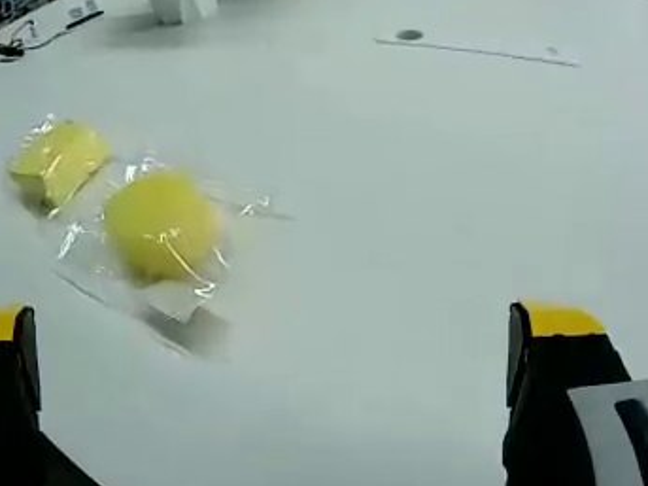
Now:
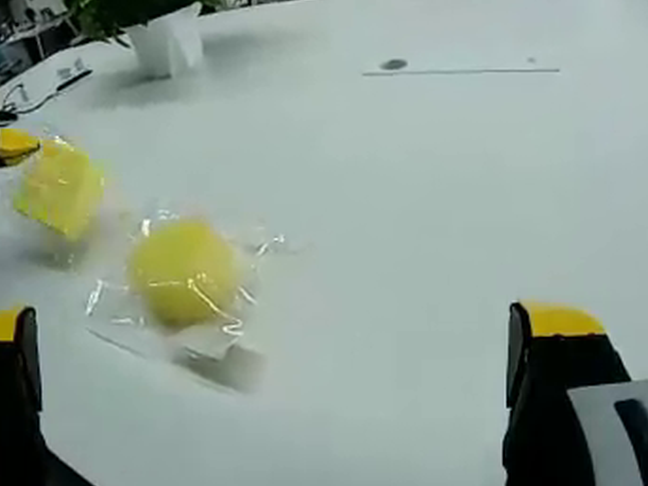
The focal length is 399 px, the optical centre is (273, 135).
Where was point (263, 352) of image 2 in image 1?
[231, 318]
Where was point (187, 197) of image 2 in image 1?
[178, 147]
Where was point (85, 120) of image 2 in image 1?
[91, 59]
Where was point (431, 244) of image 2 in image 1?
[422, 228]
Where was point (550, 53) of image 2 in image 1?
[572, 48]
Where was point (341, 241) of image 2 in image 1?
[328, 211]
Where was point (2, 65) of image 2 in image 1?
[19, 1]
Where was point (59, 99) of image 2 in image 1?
[67, 37]
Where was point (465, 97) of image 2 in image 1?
[479, 78]
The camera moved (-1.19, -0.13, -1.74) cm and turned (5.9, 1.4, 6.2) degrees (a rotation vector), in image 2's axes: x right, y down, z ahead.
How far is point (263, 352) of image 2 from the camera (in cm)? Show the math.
Same point in image 1: (231, 318)
Lens distortion: too large to triangulate
Estimated depth ≈ 23.6 cm
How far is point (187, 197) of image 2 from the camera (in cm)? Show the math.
Same point in image 1: (178, 147)
Lens distortion: small
Without the rotation = (178, 147) rotated by (-5.9, -1.4, -6.2) degrees = (171, 199)
Shift in x = 171 - 187 = -16 px
Pixels from centre = 171 - 273 = -102 px
Depth = (focal length × move right - pixels from centre × move ahead) / shift = (399 × (-1.19) - (-102) × (-1.74)) / (-16) = (-474.81 - 177.48) / (-16) = -652.29 / (-16) = 40.8 cm
